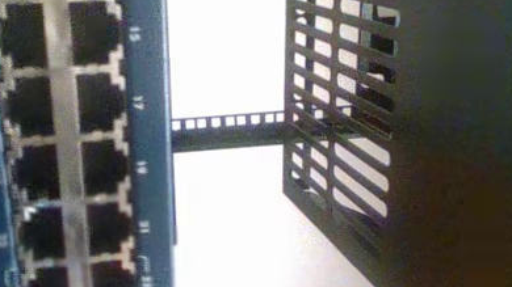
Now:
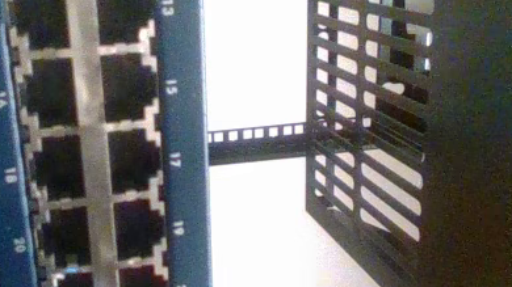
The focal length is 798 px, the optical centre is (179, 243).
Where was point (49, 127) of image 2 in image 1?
[21, 68]
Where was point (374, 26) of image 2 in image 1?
[348, 10]
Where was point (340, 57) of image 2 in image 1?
[317, 41]
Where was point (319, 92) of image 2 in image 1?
[297, 76]
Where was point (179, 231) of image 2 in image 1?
[141, 170]
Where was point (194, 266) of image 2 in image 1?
[156, 203]
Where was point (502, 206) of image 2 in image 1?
[461, 178]
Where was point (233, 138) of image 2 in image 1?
[215, 124]
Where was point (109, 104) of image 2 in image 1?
[77, 48]
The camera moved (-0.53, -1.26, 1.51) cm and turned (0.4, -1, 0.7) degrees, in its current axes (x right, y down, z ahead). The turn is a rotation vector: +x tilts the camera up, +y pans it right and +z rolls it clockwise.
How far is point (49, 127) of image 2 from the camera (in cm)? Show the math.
Match in image 1: (21, 68)
Lens distortion: small
With the camera's turn undone = (21, 68) rotated by (-0.4, 1, -0.7) degrees = (34, 76)
Parallax in y = 76 - 127 = -51 px
Pixels from centre = 76 - 243 = -167 px
Depth = (focal length * move down - pixels from centre * move ahead) / parallax = (798 * (-1.26) - (-167) * 1.51) / (-51) = (-1005.48 - (-252.17)) / (-51) = -753.31 / (-51) = 14.8 cm
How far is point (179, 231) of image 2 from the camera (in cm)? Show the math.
Match in image 1: (141, 170)
Lens distortion: small
With the camera's turn undone = (141, 170) rotated by (-0.4, 1, -0.7) degrees = (154, 176)
Parallax in y = 176 - 231 = -55 px
Pixels from centre = 176 - 243 = -67 px
Depth = (focal length * move down - pixels from centre * move ahead) / parallax = (798 * (-1.26) - (-67) * 1.51) / (-55) = (-1005.48 - (-101.17)) / (-55) = -904.31 / (-55) = 16.4 cm
